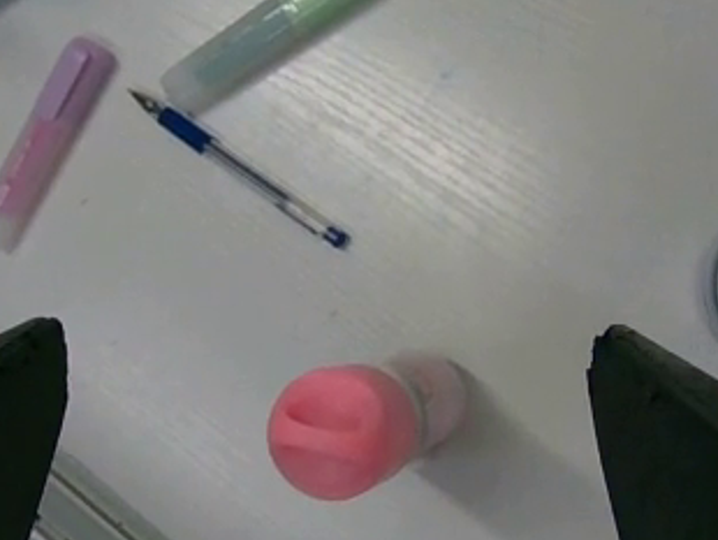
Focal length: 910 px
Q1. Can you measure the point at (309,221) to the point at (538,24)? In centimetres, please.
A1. 13.6 cm

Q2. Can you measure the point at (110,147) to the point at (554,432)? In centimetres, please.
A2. 25.8 cm

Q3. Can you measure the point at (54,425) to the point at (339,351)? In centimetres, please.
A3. 27.5 cm

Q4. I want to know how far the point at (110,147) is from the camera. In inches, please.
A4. 18.1 in

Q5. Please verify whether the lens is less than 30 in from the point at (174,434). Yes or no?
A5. Yes

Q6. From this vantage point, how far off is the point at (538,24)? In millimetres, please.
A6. 396 mm

